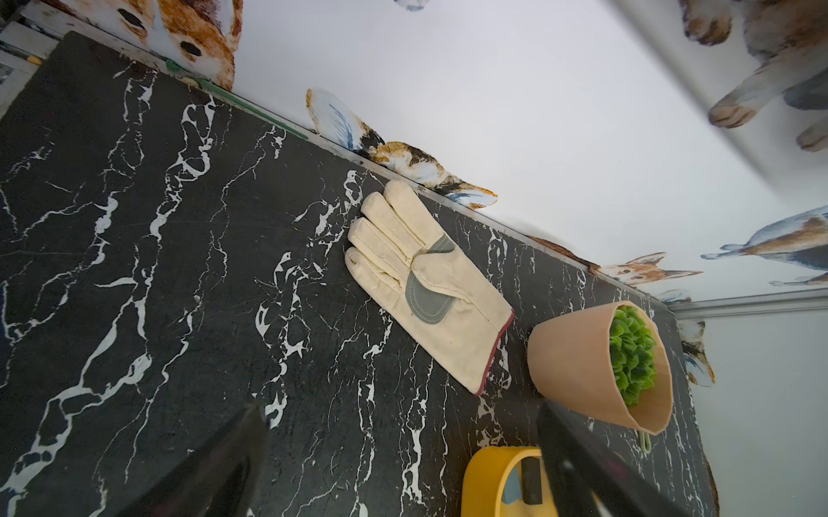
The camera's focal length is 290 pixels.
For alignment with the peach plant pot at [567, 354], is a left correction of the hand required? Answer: No.
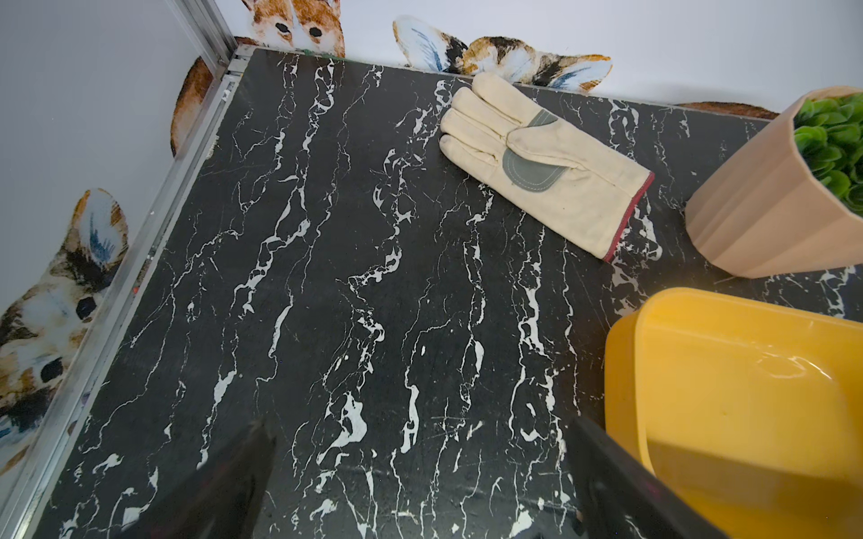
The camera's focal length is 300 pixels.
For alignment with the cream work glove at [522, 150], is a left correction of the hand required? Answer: No.
